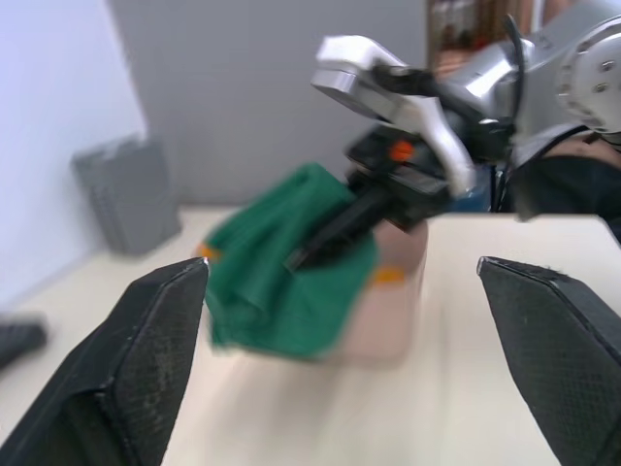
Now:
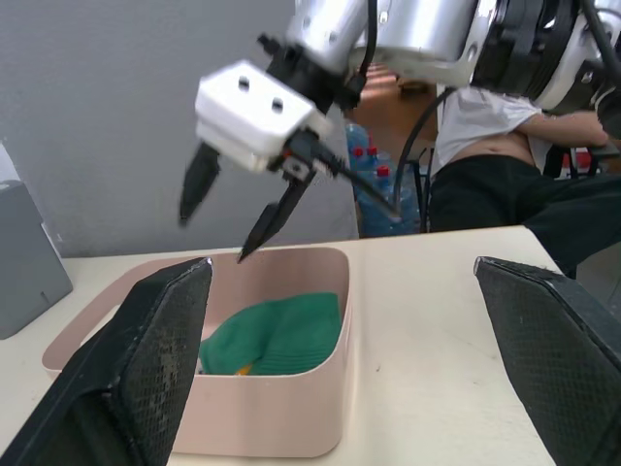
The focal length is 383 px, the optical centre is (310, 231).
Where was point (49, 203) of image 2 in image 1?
[166, 159]
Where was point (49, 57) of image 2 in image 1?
[184, 36]
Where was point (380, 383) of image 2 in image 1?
[440, 328]
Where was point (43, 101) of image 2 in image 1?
[174, 73]
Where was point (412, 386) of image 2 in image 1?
[468, 333]
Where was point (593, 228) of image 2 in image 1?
out of view
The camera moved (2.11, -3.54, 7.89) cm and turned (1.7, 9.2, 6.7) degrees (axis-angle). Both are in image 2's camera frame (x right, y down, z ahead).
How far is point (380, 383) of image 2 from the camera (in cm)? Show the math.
In image 1: (440, 328)
Lens distortion: small
Without the rotation = (440, 328) rotated by (-1.7, -9.2, -6.7) degrees = (386, 324)
Parallax in y = 324 - 383 = -59 px
Pixels from centre = 324 - 231 = 93 px
Depth = (focal length * move down - pixels from centre * move ahead) / parallax = (383 * (-3.54) - 93 * 7.89) / (-59) = (-1355.82 - 733.77) / (-59) = -2089.59 / (-59) = 35.4 cm
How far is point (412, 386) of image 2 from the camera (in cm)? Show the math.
In image 1: (468, 333)
Lens distortion: small
Without the rotation = (468, 333) rotated by (-1.7, -9.2, -6.7) degrees = (412, 325)
Parallax in y = 325 - 386 = -61 px
Pixels from centre = 325 - 231 = 94 px
Depth = (focal length * move down - pixels from centre * move ahead) / parallax = (383 * (-3.54) - 94 * 7.89) / (-61) = (-1355.82 - 741.66) / (-61) = -2097.48 / (-61) = 34.4 cm
